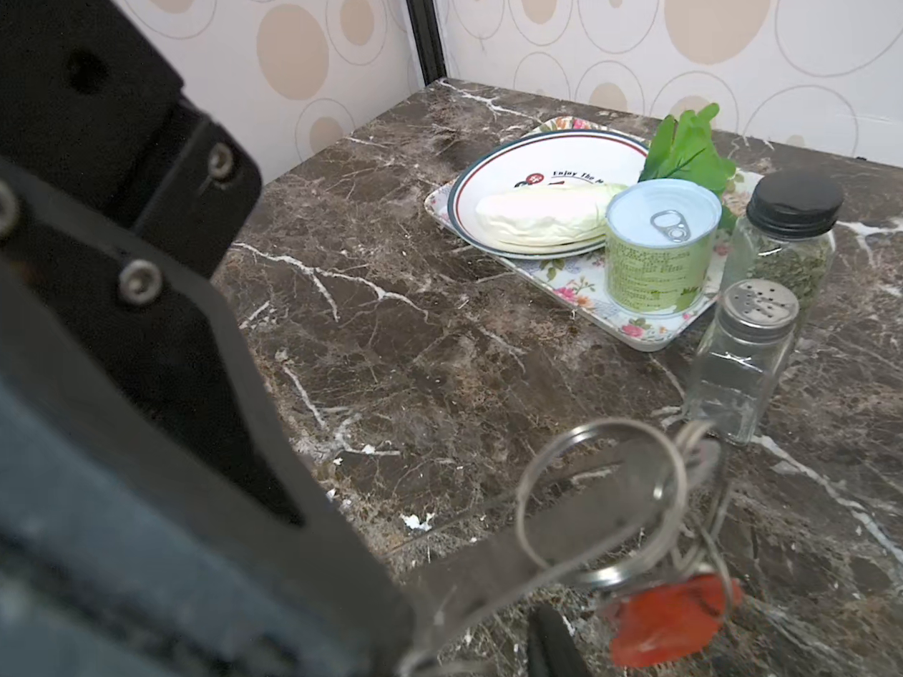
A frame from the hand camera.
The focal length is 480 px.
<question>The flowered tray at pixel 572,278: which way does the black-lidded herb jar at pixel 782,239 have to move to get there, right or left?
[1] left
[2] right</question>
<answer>1</answer>
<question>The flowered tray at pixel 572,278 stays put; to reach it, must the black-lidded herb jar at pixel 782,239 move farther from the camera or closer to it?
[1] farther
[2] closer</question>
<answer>1</answer>
